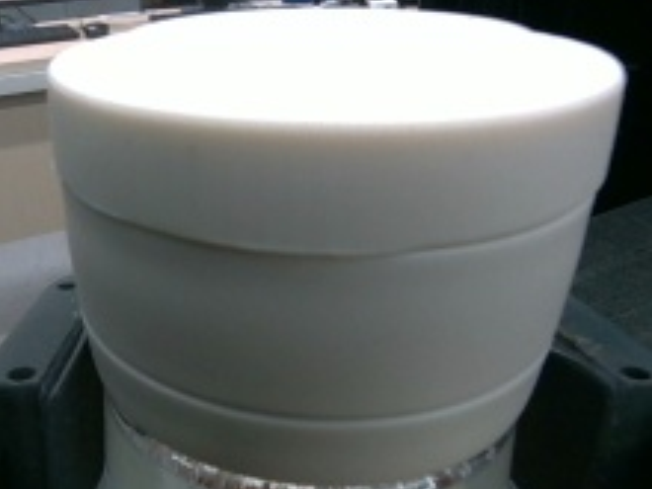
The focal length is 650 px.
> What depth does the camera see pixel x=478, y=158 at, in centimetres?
4.8
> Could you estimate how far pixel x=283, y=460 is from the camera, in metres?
0.060
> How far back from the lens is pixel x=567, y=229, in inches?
2.3
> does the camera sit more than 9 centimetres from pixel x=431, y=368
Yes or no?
No
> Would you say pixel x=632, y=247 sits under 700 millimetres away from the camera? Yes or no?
Yes
